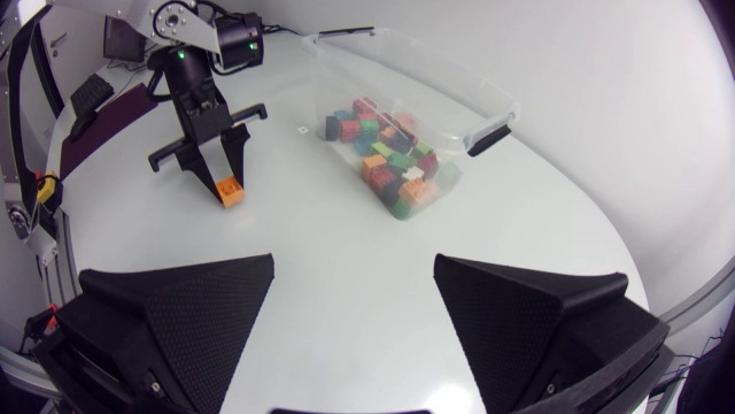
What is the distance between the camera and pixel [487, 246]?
35.4 cm

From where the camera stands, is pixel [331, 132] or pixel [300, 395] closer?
pixel [300, 395]

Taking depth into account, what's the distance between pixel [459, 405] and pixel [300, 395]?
18.3 cm

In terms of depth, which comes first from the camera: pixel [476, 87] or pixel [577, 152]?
pixel [476, 87]

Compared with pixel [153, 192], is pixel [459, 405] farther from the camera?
nope

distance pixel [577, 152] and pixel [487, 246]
39.5 cm

